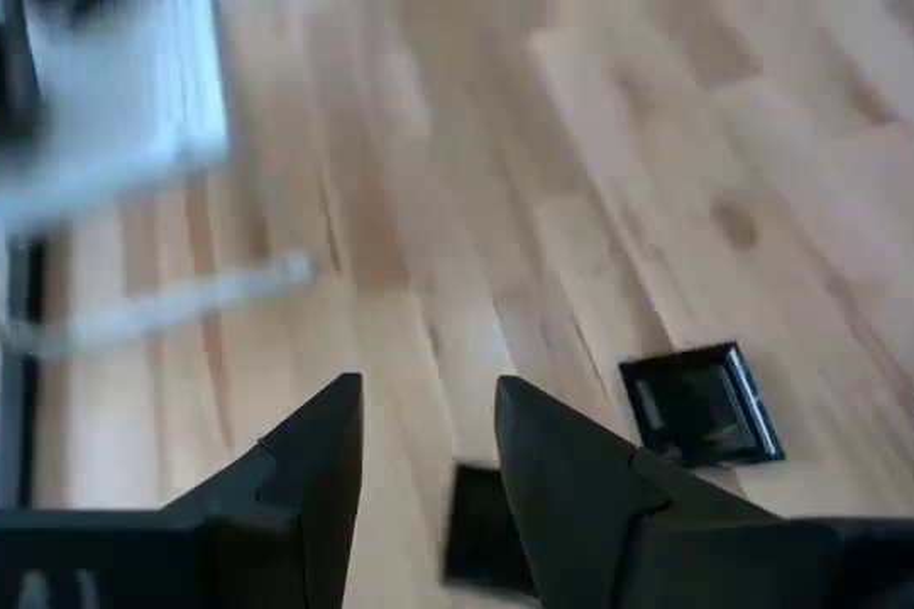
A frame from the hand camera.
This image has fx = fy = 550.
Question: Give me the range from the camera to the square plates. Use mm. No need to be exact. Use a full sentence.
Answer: The camera sees the square plates at a depth of 285 mm.

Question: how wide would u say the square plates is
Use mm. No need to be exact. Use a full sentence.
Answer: The real-world width of the square plates is close to 63 mm.

